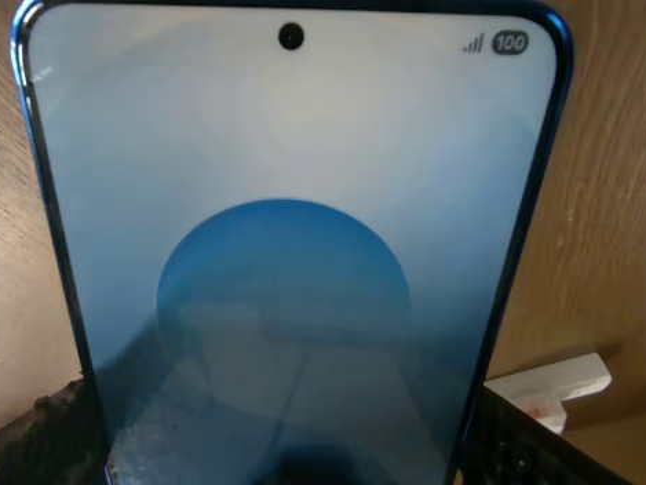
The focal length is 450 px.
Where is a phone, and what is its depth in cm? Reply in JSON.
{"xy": [292, 145], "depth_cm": 6.4}
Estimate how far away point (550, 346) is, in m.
0.400
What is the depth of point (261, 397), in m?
0.084
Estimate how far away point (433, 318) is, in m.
0.076
